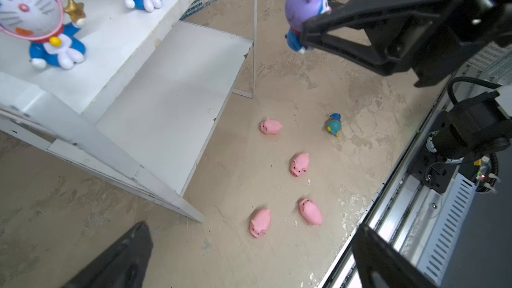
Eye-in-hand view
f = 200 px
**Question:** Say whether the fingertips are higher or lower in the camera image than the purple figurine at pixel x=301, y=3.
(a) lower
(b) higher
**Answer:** a

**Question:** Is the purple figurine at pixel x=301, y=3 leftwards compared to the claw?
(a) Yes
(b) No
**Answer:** b

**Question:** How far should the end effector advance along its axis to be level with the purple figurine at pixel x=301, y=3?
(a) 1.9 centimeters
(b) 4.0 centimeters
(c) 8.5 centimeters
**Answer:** c

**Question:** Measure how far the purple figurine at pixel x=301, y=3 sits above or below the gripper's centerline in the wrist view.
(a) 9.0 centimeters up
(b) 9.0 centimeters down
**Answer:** a

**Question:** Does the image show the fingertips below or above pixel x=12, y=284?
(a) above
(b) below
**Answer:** a

